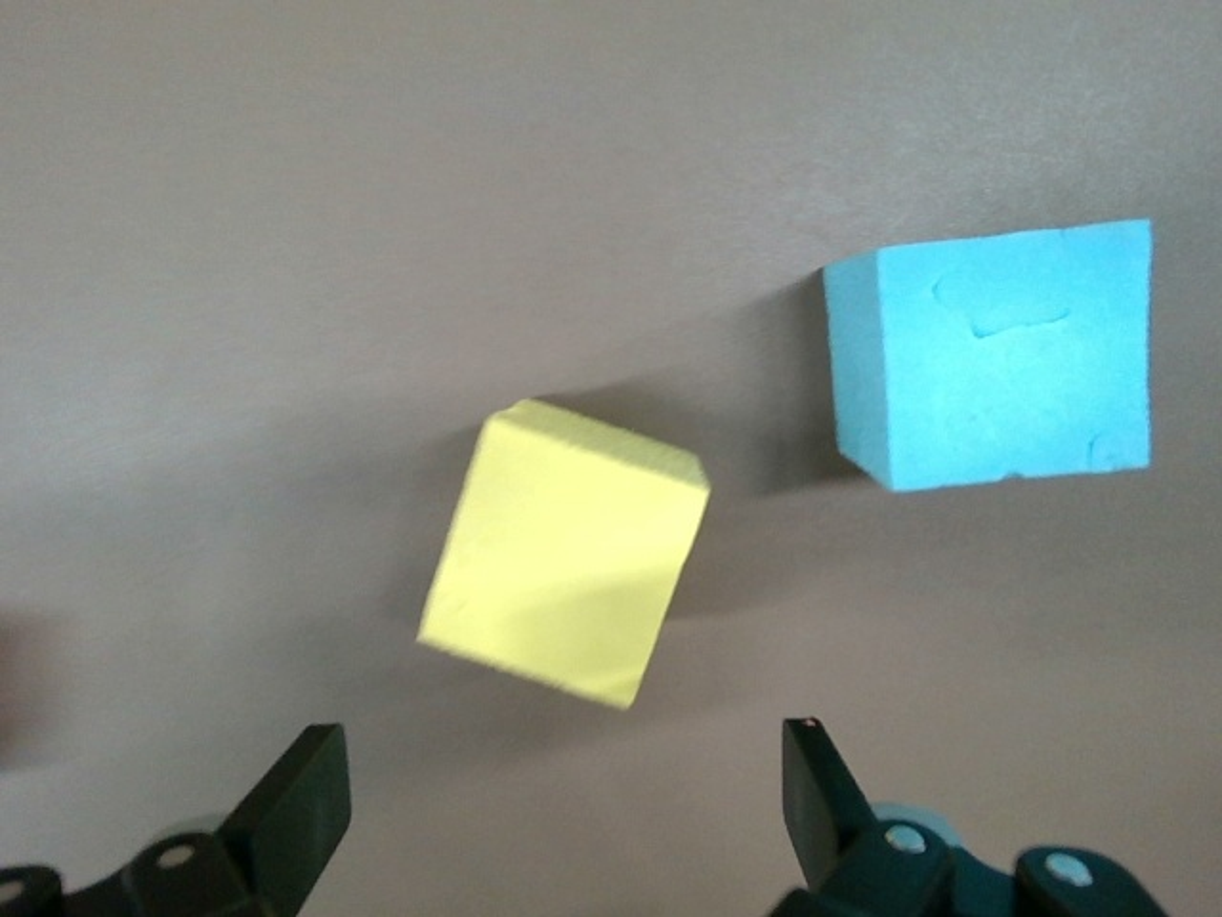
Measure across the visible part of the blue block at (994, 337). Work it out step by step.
Actual size ≈ 5.7 cm
Edge pixels: (985, 238), (1007, 476)
Size in pixels = sqrt((1007 - 985)^2 + (476 - 238)^2) = 239 px
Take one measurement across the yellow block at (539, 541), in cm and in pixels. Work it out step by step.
Actual size ≈ 5.9 cm
Edge pixels: (456, 514), (675, 587)
Size in pixels = sqrt((675 - 456)^2 + (587 - 514)^2) = 231 px
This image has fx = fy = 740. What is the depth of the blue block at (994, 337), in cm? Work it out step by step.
Distance from the camera = focal length * actual size / size in pixels = 740 * 5.7 / 239 = 17.6 cm
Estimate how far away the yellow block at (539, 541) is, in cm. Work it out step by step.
Distance from the camera = focal length * actual size / size in pixels = 740 * 5.9 / 231 = 18.9 cm
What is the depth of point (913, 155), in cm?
22.1
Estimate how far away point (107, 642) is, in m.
0.27
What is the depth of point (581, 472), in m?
0.18
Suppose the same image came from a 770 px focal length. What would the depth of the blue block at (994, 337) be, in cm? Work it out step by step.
Distance from the camera = focal length * actual size / size in pixels = 770 * 5.7 / 239 = 18.4 cm
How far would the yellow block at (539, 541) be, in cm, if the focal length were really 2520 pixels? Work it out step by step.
Distance from the camera = focal length * actual size / size in pixels = 2520 * 5.9 / 231 = 64.4 cm
